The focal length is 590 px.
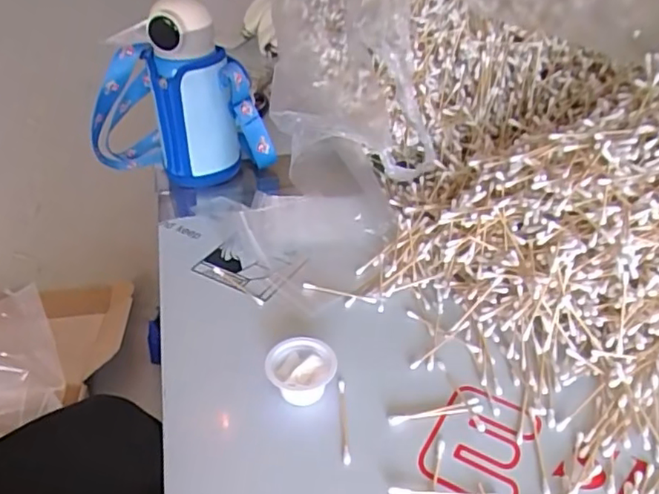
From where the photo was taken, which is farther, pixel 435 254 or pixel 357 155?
pixel 357 155

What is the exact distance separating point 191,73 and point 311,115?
0.467ft

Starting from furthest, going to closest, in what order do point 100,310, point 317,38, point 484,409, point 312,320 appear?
point 100,310
point 317,38
point 312,320
point 484,409

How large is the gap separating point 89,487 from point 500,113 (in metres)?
0.546

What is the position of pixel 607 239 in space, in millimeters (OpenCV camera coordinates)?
(214, -5, 454)

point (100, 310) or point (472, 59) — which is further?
point (100, 310)

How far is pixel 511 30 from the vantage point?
634 millimetres

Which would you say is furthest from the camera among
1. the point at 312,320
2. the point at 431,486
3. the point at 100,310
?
the point at 100,310

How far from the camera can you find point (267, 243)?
619 mm

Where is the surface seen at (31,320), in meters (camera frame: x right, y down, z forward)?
(-0.526, 0.129, 1.041)

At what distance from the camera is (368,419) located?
1.470ft

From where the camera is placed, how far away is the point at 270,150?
710 millimetres

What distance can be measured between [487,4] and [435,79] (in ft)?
0.320

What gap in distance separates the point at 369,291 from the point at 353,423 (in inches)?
5.64

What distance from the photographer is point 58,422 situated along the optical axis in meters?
0.413

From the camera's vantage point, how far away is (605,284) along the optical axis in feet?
1.560

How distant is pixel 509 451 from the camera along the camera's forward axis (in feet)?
1.408

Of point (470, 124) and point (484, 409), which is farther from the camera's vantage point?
point (470, 124)

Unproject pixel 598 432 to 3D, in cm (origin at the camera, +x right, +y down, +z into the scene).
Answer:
(19.7, 13.6, 43.4)

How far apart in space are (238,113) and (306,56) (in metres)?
0.139

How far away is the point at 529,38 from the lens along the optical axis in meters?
0.638

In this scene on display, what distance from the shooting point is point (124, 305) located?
1.186 m

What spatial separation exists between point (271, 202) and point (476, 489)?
369 mm
